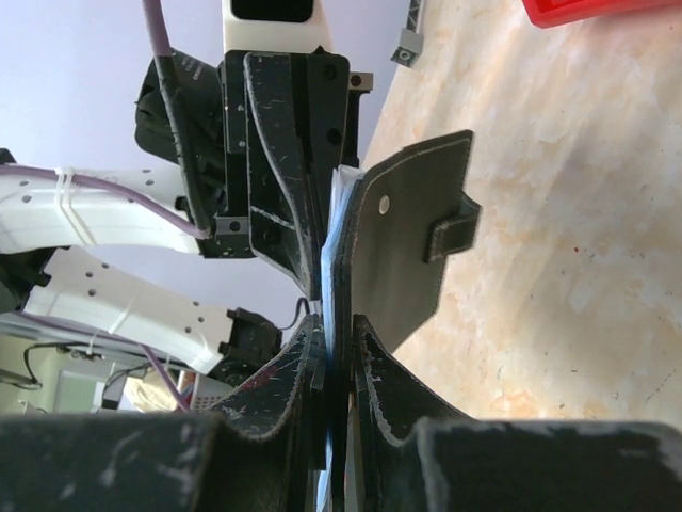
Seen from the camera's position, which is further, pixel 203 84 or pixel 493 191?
pixel 493 191

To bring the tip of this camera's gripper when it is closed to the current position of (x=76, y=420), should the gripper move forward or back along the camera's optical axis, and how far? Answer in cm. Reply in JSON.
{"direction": "back", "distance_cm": 11.5}

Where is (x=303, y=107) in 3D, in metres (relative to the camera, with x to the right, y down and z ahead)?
(-0.019, -0.073, 0.228)

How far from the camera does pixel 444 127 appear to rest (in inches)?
17.48

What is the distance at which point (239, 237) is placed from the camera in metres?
0.380

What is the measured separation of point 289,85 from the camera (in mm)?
224

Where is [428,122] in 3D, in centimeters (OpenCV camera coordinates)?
(9.4, -14.3, 49.1)

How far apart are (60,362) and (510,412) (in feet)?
3.016

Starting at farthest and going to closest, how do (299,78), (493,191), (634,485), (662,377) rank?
(493,191) → (299,78) → (662,377) → (634,485)

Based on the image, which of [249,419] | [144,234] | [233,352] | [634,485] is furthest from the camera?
[233,352]

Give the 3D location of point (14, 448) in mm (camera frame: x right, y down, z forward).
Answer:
(-23, 14, 33)

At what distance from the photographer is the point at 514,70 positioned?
0.343m

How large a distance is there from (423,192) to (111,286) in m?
0.403

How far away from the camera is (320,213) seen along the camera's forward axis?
203mm

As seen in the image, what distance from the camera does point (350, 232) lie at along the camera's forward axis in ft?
0.424

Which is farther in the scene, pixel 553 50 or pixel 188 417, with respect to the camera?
pixel 553 50

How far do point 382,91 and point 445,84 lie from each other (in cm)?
27.5

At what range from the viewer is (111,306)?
18.36 inches

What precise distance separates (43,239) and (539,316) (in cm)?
38.7

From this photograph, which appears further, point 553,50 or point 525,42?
point 525,42

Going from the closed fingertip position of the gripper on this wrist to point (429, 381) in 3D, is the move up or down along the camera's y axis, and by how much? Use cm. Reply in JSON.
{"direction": "down", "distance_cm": 7.4}

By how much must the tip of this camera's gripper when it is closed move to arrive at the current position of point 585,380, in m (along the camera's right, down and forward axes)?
(0.112, 0.035, 0.057)

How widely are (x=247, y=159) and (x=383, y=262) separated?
0.114 metres

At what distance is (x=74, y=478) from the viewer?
0.103 feet

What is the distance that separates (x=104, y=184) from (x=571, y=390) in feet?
1.157

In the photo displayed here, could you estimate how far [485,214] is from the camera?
1.087 ft

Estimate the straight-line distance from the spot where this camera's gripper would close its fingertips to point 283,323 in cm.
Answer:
78.0
